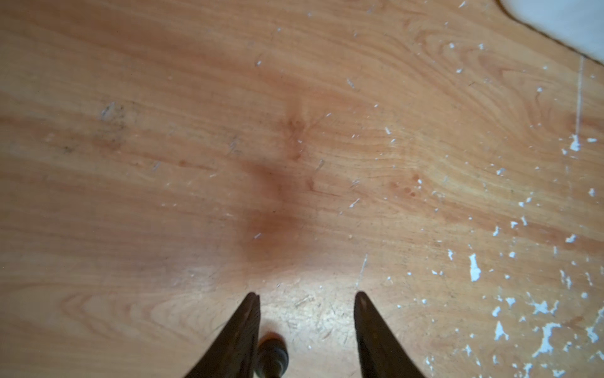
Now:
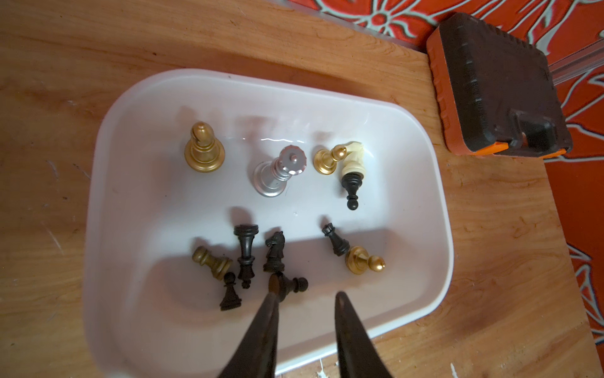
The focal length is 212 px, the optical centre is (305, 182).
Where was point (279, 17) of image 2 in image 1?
out of view
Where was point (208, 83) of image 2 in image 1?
out of view
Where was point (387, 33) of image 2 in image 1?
out of view
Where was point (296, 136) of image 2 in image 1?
out of view
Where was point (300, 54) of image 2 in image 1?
out of view
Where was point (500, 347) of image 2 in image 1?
out of view
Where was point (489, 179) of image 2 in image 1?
out of view
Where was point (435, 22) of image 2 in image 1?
out of view
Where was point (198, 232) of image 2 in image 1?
out of view
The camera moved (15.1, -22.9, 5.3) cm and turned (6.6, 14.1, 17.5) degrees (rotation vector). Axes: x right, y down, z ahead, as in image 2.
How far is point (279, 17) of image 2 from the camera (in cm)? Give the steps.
In image 1: out of view, so can't triangulate
Estimated depth ≈ 24.0 cm
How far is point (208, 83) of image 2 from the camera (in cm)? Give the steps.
In image 1: out of view, so can't triangulate
Estimated depth ≈ 13.1 cm
